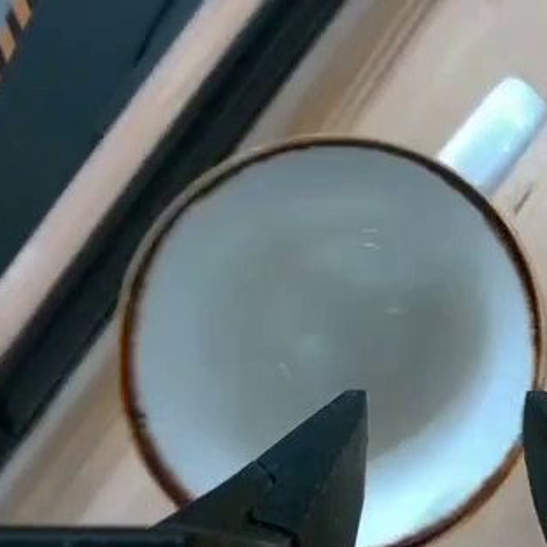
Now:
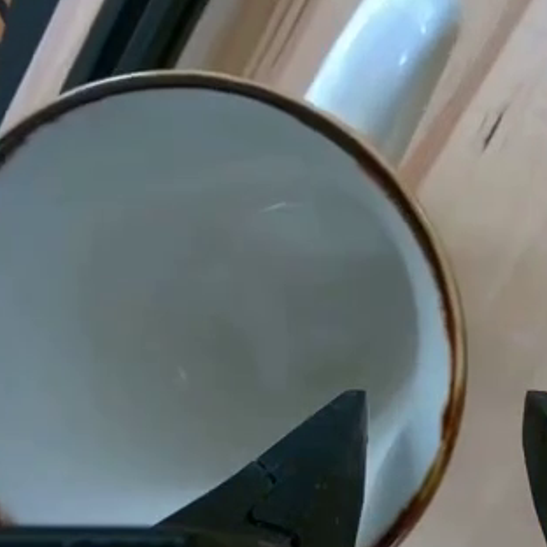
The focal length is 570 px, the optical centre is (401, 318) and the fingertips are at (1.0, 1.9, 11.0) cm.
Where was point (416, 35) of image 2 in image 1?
[521, 131]
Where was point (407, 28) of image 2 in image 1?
[516, 125]
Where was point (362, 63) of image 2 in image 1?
[482, 145]
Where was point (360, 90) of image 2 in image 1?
[476, 166]
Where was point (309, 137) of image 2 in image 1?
[450, 197]
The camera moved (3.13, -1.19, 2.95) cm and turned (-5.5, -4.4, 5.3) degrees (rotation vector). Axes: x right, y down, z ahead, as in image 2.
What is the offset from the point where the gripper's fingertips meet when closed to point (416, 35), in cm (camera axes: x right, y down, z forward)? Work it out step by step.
Same point in image 1: (521, 131)
Lens distortion: small
Corrected for the turn = (521, 131) rotated by (5.5, 4.4, -5.3) degrees = (552, 51)
Parallax in x = 552 − 416 = 136 px
Pixels from centre = 552 − 401 = 151 px
Depth = (focal length × move right − pixels from centre × move ahead) / parallax = (570 × 3.13 − 151 × 2.95) / 136 = (1784.1 − 445.45) / 136 = 1338.65 / 136 = 9.8 cm
Right of the camera = (x − centre x) × depth / focal length = (416 − 401) × 9.8 / 570 = 0.3 cm
Down from the camera = (y − centre y) × depth / focal length = (35 − 318) × 9.8 / 570 = -4.9 cm
Offset = (right, down, depth) − fingertips = (0.3, -4.9, 9.8) − (1.0, 1.9, 11.0) = (-0.7, -6.8, -1.2) cm
Between the fingers? no
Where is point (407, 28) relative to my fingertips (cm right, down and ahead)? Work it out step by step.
Same point in image 1: (516, 125)
Lens distortion: small
Corrected for the turn = (516, 125) rotated by (5.5, 4.4, -5.3) degrees = (546, 45)
Parallax in x = 546 − 407 = 139 px
Pixels from centre = 546 − 401 = 145 px
Depth = (focal length × move right − pixels from centre × move ahead) / parallax = (570 × 3.13 − 145 × 2.95) / 139 = (1784.1 − 427.75) / 139 = 1356.35 / 139 = 9.8 cm
Right of the camera = (x − centre x) × depth / focal length = (407 − 401) × 9.8 / 570 = 0.1 cm
Down from the camera = (y − centre y) × depth / focal length = (28 − 318) × 9.8 / 570 = -5.0 cm
Offset = (right, down, depth) − fingertips = (0.1, -5.0, 9.8) − (1.0, 1.9, 11.0) = (-0.9, -6.9, -1.2) cm
Between the fingers? no
